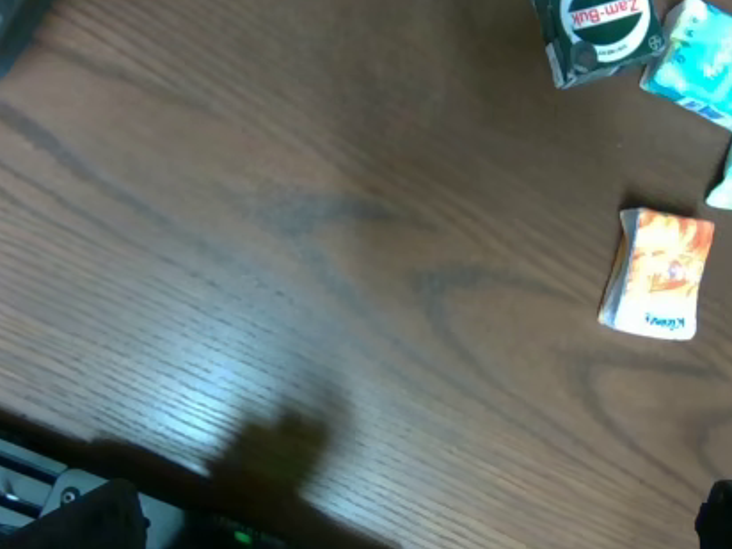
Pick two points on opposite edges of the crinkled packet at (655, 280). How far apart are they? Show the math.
Real size ≈ 7.0 cm
Edge pixels: (645, 334), (668, 216)
Apparent size = √((668 - 645)² + (334 - 216)²) = 120 px
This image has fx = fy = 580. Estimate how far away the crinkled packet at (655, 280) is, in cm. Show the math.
Distance from the camera = focal length × real size / apparent size = 580 × 7.0 / 120 = 33.8 cm
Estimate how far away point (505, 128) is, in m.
0.35
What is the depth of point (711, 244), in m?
0.34
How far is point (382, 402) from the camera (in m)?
0.35
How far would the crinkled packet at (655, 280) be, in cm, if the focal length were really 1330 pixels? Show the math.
Distance from the camera = focal length × real size / apparent size = 1330 × 7.0 / 120 = 77.6 cm
